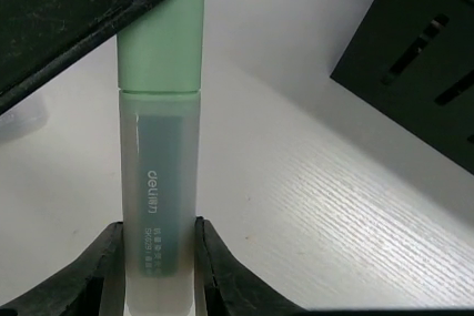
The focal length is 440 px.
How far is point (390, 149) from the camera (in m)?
0.301
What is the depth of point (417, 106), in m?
0.270
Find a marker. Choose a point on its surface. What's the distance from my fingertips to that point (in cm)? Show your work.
Where the fingertips would meet: at (161, 230), depth: about 14.9 cm
Marker: at (160, 46), depth: about 11.4 cm
Ahead = object depth - fingertip depth = 11.4 - 14.9 = -3.5 cm
Right of the fingertips: about 0.1 cm
Down from the fingertips: about -5.2 cm
Distance = sqrt(ahead^2 + right^2 + down^2) = sqrt((-3.5)^2 + 0.1^2 + (-5.2)^2) = 6.3 cm
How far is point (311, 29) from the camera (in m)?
0.324
